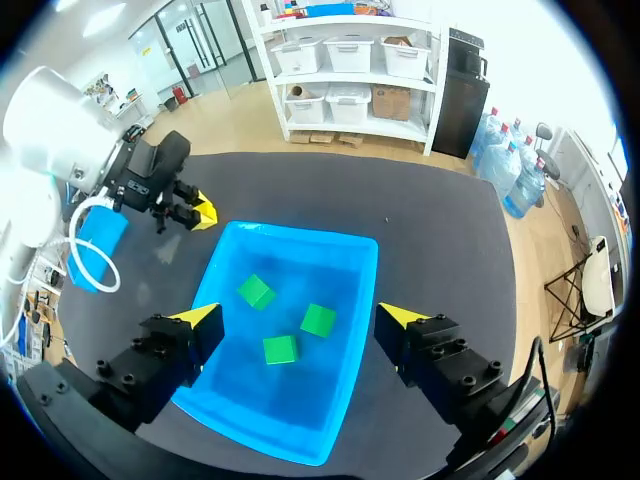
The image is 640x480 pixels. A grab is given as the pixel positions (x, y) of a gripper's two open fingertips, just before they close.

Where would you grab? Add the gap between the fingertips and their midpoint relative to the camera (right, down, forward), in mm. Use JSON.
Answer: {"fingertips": [[284, 318], [288, 380]], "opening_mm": 76, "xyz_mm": [-25, 134, 216]}

